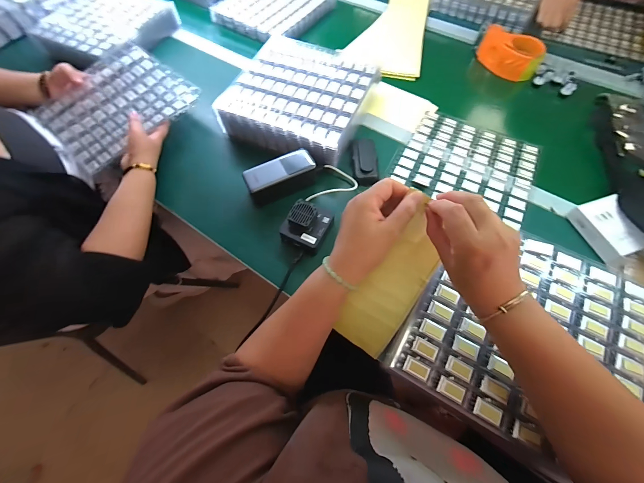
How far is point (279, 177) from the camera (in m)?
0.487
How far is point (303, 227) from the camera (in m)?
0.449
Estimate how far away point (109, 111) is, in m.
0.570
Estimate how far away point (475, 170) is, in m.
0.541
